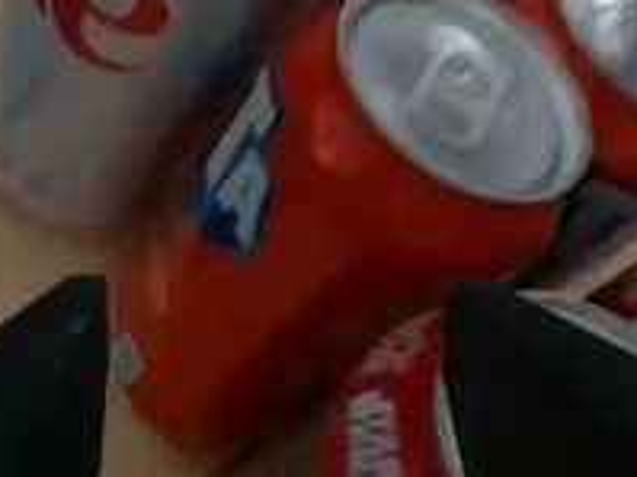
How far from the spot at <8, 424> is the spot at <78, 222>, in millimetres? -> 213 millimetres.
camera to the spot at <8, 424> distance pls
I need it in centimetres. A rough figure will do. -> 7 centimetres.
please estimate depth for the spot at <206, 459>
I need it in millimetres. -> 258 millimetres.
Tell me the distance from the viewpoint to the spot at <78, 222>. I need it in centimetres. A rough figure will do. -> 28 centimetres.
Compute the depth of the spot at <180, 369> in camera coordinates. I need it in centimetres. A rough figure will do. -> 24 centimetres.
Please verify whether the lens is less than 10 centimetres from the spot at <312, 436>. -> No.
